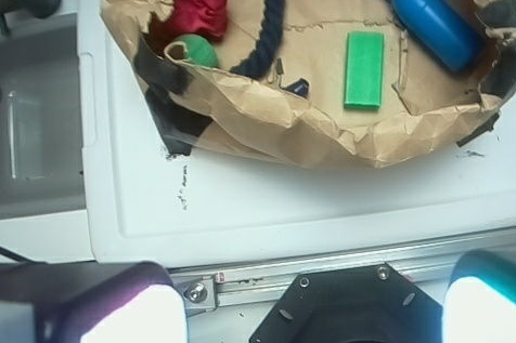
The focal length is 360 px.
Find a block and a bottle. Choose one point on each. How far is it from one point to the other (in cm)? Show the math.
Block: at (364, 69), depth ≈ 28.7 cm
Bottle: at (429, 14), depth ≈ 27.0 cm
Gap in the image plane ≈ 6.2 cm
Depth gap = 28.7 − 27.0 = 1.7 cm
Total distance = √(gap in the image plane² + depth gap²) = √(6.2² + 1.7²) = 6.4 cm
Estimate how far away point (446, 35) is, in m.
0.267
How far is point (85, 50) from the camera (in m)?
0.309
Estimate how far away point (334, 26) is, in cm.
30.0
